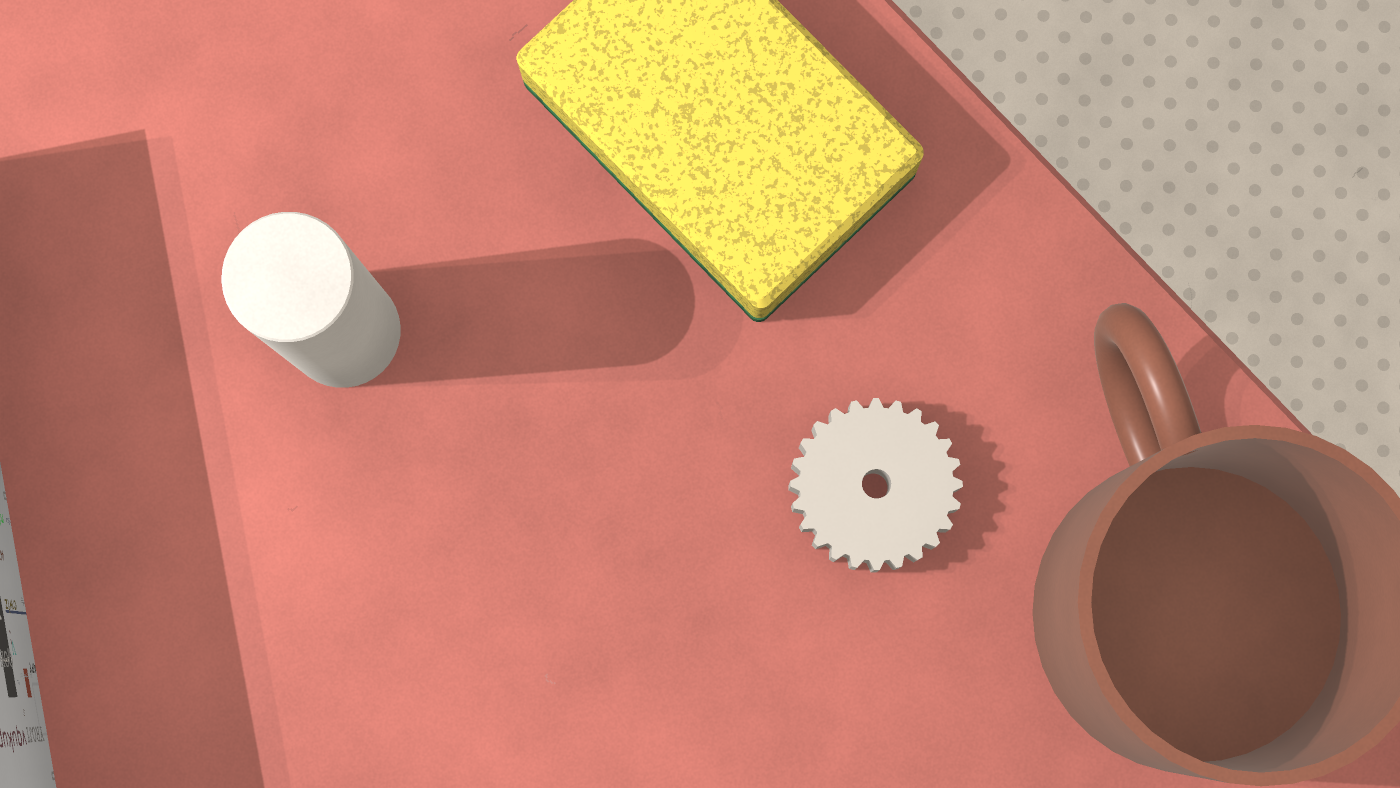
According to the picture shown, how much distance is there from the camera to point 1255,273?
1298 mm

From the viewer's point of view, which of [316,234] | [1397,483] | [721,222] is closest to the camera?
[316,234]

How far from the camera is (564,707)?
2.060 feet

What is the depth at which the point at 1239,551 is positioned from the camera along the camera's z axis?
24.72 inches

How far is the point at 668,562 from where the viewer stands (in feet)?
2.07

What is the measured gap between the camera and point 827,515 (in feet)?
2.04

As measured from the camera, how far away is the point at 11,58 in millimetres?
648

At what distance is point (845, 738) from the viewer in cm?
62.7

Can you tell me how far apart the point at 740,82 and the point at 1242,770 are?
20.6 centimetres

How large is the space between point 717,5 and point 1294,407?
74.1 cm

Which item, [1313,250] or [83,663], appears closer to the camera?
[83,663]

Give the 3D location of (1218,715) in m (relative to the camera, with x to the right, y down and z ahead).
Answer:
(0.130, 0.080, 0.623)

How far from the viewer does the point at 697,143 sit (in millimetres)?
617

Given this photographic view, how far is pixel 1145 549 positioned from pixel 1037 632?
3.5 cm

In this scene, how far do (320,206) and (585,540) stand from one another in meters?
0.11

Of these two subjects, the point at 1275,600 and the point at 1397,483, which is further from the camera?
the point at 1397,483

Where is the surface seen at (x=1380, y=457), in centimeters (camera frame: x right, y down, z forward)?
(35.1, 3.3, 128.7)
